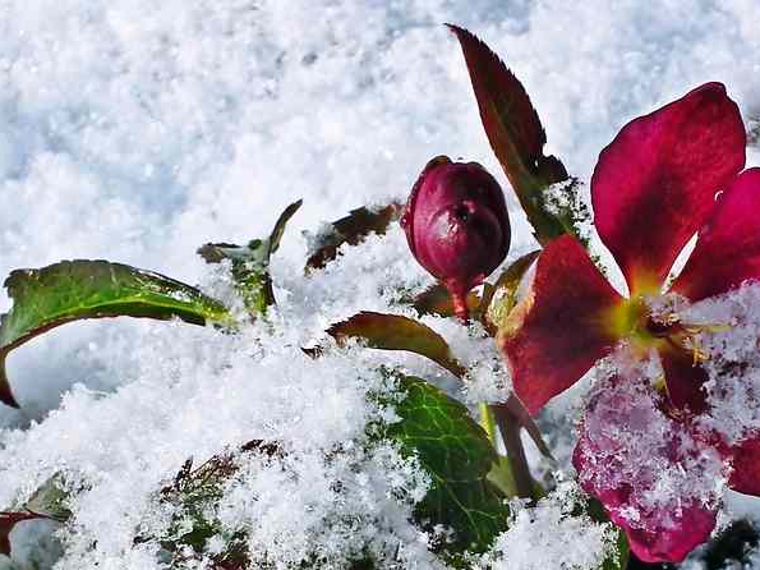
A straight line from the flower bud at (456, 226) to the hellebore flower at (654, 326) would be 3 centimeters long.
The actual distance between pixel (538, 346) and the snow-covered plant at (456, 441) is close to 3 centimeters.
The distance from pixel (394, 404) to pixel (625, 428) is 4 centimeters.
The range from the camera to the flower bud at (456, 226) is 25 centimeters.
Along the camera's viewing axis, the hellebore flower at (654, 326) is 25 centimeters out.
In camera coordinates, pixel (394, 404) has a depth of 26 centimeters.
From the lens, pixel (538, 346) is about 24 centimeters away.
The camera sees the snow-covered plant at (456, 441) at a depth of 26 centimeters.
